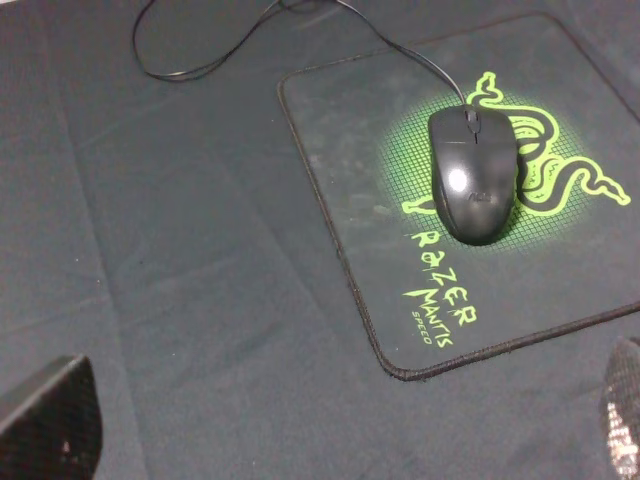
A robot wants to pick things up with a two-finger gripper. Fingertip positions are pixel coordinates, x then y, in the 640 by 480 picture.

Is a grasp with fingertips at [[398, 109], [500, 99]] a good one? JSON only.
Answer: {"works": false, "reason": "misses"}

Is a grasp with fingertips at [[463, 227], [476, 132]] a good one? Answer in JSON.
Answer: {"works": false, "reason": "too_narrow"}

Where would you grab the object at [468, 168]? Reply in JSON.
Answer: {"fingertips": [[413, 180], [525, 176]]}

